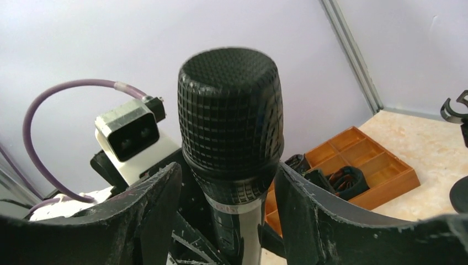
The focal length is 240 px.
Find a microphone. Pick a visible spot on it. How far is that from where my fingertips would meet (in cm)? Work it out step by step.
Where the fingertips would meet: at (227, 167), depth ≈ 14.9 cm
Microphone: at (229, 99), depth ≈ 7.7 cm
Ahead = object depth - fingertip depth = 7.7 - 14.9 = -7.2 cm
Right of the fingertips ≈ 0.3 cm
Down from the fingertips ≈ -3.2 cm
Distance = √(ahead² + right² + down²) = √((-7.2)² + 0.3² + (-3.2)²) = 7.9 cm
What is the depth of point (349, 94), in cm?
81.2
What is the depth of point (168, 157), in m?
0.217
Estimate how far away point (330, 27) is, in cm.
74.5
